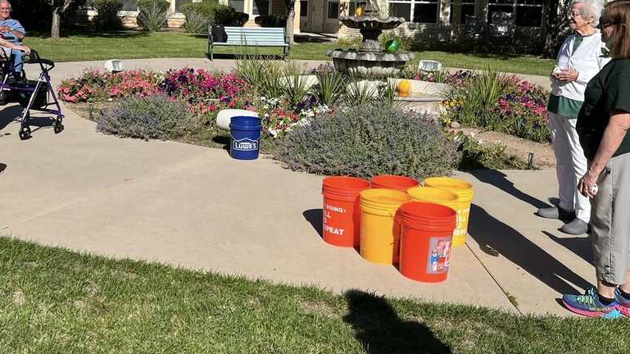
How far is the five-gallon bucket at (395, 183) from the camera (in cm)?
509.2
